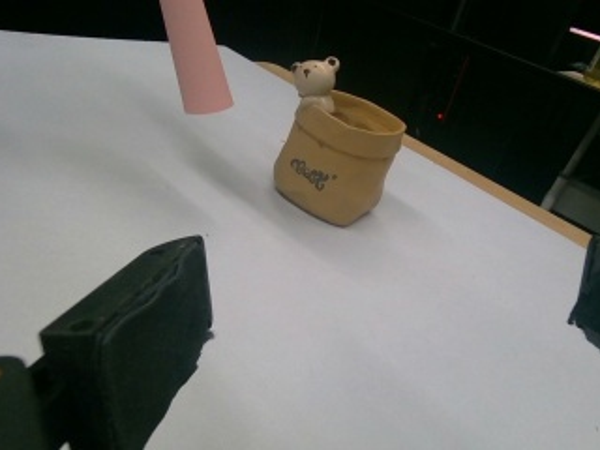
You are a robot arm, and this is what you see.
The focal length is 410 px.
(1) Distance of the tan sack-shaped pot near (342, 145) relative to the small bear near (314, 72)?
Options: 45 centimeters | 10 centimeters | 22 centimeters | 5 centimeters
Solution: 5 centimeters
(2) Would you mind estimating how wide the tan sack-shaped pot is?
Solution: 7 centimeters
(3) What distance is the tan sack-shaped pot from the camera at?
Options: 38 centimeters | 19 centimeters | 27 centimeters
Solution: 27 centimeters
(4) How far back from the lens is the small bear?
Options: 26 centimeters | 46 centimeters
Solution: 26 centimeters
